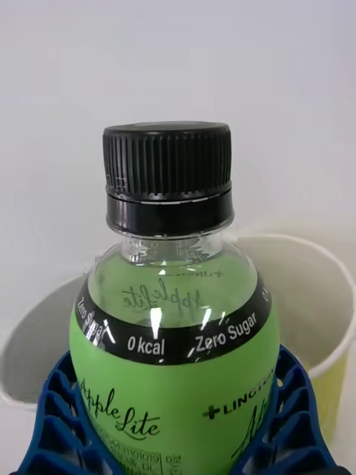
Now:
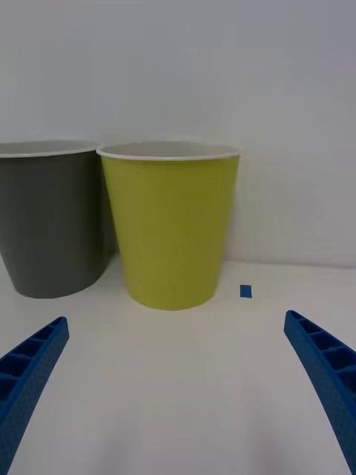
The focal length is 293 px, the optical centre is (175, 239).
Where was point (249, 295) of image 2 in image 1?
out of view
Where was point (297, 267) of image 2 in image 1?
out of view
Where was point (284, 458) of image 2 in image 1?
out of view
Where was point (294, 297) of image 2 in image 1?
out of view
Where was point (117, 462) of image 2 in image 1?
out of view
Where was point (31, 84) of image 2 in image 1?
[35, 223]
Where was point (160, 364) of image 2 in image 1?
out of view
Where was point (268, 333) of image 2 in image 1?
out of view
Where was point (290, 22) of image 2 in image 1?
out of view
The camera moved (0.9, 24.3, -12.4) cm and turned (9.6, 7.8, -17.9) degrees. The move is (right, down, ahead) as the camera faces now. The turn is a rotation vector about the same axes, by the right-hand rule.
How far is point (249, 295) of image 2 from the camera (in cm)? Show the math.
Match in image 1: out of view, so can't triangulate
Depth ≈ 48.4 cm
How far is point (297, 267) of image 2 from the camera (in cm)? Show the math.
Match in image 1: out of view, so can't triangulate
Depth ≈ 57.3 cm
